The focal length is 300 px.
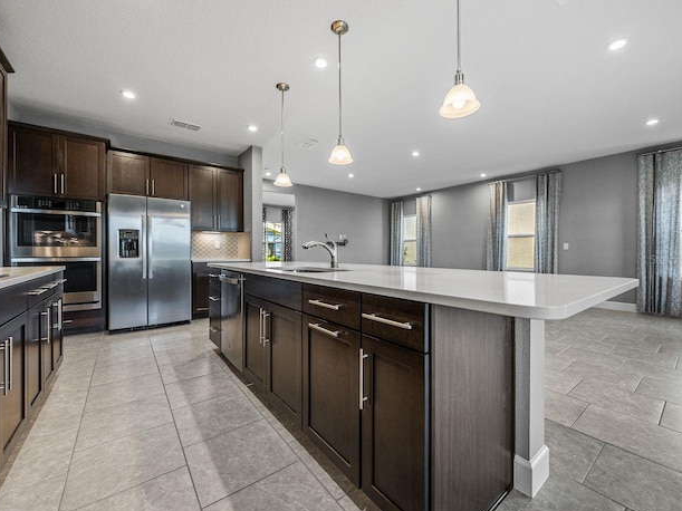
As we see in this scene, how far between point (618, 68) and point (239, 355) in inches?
168

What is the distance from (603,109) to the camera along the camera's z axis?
11.7 ft

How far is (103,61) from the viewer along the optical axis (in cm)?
276

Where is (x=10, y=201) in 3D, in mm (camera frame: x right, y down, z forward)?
(-3698, -603, 3419)

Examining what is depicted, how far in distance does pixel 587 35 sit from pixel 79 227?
554 centimetres

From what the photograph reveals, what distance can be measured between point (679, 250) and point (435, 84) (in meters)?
4.82

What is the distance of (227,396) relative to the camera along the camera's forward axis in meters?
2.21

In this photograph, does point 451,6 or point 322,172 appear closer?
point 451,6

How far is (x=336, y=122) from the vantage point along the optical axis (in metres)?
4.03

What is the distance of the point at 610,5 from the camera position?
2.08 m

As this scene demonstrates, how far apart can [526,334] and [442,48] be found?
2.44 m

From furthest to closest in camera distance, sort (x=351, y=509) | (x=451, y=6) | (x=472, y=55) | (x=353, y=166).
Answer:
1. (x=353, y=166)
2. (x=472, y=55)
3. (x=451, y=6)
4. (x=351, y=509)

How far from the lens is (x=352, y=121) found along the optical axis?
4.00 m

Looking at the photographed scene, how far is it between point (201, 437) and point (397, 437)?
50.2 inches

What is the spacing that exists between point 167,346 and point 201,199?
232 cm

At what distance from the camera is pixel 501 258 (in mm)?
6692

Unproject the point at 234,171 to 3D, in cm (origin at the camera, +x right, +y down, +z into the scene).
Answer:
(-176, -140, 504)

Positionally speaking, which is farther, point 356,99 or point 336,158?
point 356,99

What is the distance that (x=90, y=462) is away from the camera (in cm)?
152

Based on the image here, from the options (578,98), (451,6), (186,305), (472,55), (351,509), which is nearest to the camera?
(351,509)

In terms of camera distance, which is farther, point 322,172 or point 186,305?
point 322,172

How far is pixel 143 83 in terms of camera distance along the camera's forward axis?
309cm

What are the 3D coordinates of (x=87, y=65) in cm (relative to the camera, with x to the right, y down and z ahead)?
(-233, -175, 281)
